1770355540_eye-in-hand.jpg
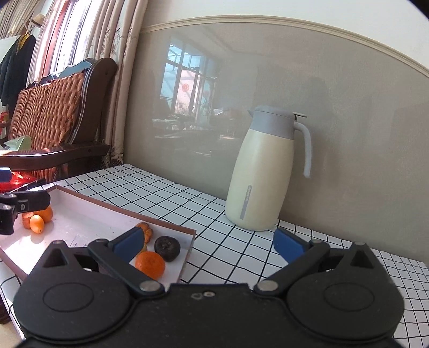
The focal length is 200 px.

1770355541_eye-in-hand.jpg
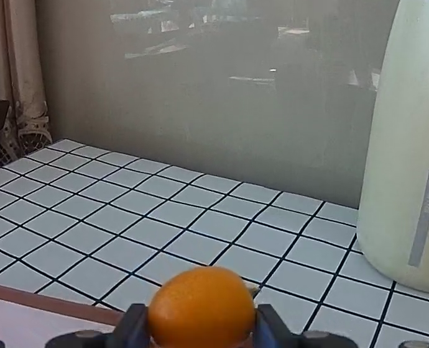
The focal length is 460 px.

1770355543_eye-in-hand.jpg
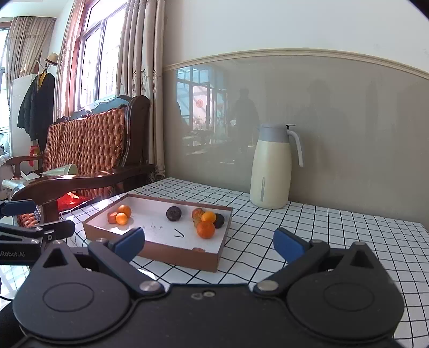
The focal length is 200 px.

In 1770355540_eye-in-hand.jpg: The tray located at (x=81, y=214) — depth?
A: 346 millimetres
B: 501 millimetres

A

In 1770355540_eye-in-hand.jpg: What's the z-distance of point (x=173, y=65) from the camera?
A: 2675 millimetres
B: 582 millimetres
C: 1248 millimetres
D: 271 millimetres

B

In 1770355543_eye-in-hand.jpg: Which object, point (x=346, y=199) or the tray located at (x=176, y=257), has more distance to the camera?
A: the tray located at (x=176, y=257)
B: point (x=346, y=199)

B

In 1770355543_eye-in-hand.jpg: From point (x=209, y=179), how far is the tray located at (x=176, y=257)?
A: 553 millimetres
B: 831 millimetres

A

